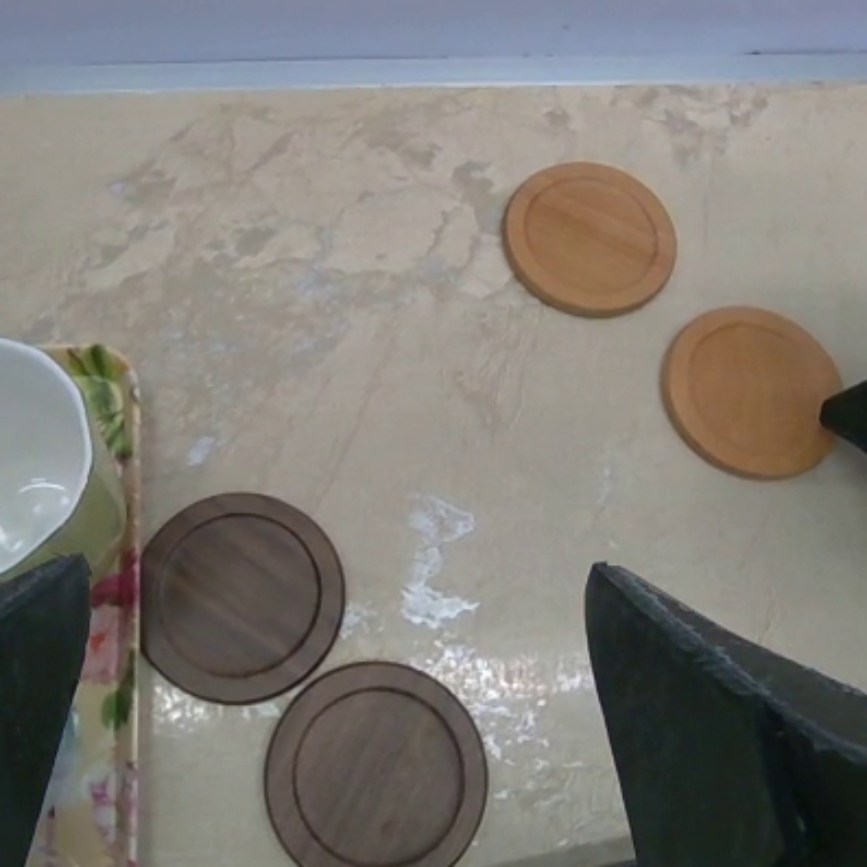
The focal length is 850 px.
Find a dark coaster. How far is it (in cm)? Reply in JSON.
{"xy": [376, 756], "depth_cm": 34.4}
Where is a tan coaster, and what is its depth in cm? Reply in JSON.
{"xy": [750, 378], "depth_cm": 41.6}
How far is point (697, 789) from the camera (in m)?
0.098
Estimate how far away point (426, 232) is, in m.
0.438
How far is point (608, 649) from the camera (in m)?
0.134
